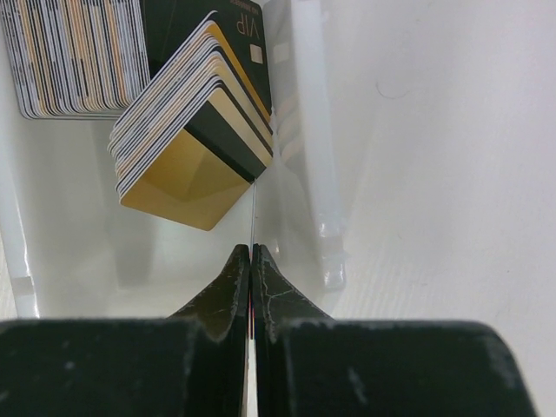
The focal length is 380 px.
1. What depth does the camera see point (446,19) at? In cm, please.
21.1 centimetres.
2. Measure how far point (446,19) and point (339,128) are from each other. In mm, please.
Roughly 83 millimetres in a straight line.
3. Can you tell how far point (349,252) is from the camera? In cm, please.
Point (349,252) sits about 22.2 centimetres away.
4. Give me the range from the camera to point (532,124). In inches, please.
I'd say 8.9 inches.
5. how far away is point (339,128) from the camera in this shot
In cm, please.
21.2 centimetres.
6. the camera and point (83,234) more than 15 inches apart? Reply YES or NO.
NO
